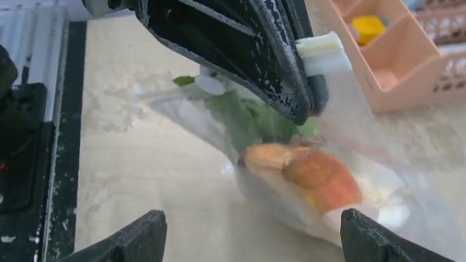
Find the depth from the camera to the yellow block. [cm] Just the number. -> 51.0
